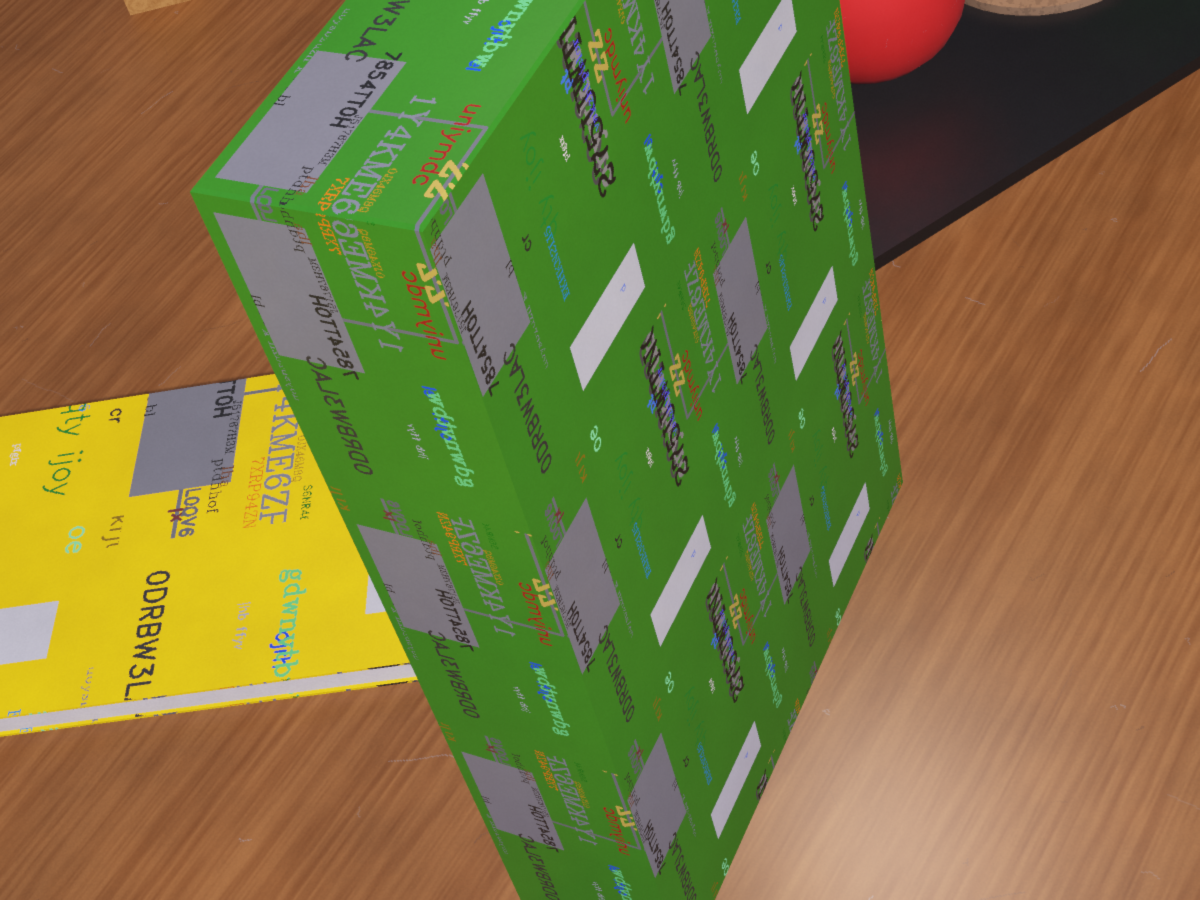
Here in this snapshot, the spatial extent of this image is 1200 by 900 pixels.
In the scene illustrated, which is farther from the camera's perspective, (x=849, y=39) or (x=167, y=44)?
(x=167, y=44)

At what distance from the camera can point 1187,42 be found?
789 millimetres

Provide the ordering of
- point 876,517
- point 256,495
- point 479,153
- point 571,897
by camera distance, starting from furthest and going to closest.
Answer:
point 256,495, point 876,517, point 571,897, point 479,153

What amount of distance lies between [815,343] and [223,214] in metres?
0.229

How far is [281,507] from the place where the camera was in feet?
2.330

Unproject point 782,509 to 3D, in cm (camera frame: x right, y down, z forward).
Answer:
(5.3, 1.7, 56.5)

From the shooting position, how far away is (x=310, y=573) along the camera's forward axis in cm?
68.6

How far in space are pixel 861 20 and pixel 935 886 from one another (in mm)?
355

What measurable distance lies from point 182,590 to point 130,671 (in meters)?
0.036

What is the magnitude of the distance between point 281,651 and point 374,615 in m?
0.034

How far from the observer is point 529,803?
0.528m

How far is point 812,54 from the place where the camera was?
51.5 cm

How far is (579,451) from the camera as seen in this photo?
17.10 inches

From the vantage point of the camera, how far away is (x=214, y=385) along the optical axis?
0.762 m

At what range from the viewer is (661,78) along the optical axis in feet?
1.425

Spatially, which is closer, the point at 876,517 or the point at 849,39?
the point at 876,517

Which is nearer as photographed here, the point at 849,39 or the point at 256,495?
the point at 256,495

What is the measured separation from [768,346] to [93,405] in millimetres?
345

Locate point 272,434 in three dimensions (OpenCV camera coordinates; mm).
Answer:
(-125, -6, 737)

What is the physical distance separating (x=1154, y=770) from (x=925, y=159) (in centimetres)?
29.0

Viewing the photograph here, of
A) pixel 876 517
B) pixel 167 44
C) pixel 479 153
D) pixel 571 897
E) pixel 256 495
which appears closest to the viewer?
pixel 479 153

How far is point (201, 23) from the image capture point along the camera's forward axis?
37.77 inches

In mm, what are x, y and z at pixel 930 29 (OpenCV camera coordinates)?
(132, -168, 772)
